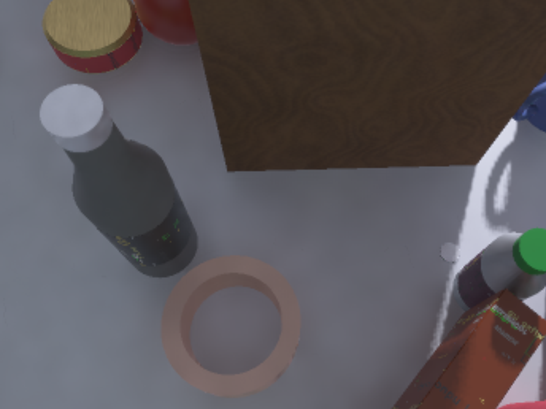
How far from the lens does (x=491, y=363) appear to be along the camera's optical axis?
0.371 m

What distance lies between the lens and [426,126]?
0.457 meters

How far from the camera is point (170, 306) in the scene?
0.445m

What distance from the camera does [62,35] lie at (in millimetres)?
548

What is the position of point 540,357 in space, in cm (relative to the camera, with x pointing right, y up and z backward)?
(22.7, -13.1, -47.0)

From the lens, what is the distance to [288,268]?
50.2cm

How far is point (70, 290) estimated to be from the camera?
50.0 cm

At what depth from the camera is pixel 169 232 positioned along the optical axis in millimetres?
419

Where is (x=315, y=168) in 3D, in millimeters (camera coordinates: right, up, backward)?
(40, 33, -533)

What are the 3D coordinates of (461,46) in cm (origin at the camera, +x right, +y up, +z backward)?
(12.1, 10.2, -35.7)

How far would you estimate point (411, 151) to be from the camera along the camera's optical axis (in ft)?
1.646

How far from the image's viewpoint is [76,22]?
553 mm
